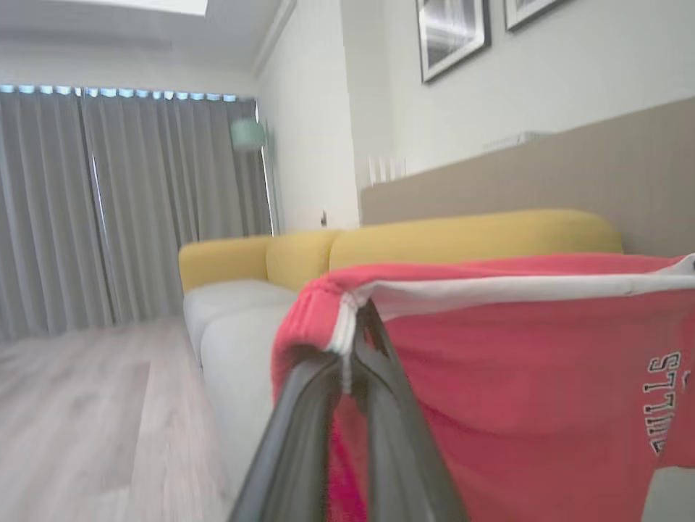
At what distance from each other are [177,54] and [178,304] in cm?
230.9

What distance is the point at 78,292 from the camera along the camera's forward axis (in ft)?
9.947

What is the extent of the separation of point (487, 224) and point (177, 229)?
317.8 cm

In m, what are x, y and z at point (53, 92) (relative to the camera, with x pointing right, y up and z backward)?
(-2.492, 1.436, -2.932)

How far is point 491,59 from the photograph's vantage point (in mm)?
1419

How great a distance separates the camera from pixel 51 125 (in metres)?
2.925

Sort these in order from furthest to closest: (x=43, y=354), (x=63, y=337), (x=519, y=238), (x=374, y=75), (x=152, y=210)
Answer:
(x=152, y=210) → (x=63, y=337) → (x=43, y=354) → (x=374, y=75) → (x=519, y=238)

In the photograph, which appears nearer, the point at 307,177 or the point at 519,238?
the point at 519,238

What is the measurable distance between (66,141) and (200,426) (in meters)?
3.018

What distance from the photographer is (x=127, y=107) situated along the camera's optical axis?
3179mm

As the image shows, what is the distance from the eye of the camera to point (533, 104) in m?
1.283

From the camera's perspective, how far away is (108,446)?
117.7 centimetres

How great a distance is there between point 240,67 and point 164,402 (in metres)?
3.291

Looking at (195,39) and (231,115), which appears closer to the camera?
(195,39)

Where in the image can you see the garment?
(531,385)

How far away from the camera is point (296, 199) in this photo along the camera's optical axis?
295.5 centimetres

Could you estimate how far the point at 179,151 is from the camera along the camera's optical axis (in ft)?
11.081

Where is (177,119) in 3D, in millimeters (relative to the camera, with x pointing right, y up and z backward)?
(-1615, 1345, -3364)
